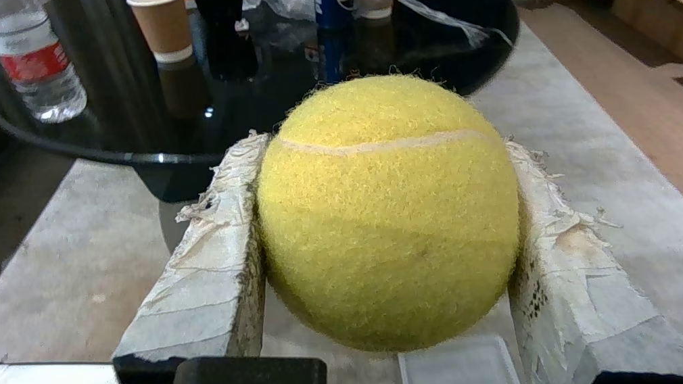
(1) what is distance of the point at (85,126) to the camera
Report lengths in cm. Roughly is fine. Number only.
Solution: 54
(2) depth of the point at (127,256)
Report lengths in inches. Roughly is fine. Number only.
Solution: 37
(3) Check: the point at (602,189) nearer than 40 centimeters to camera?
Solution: nope
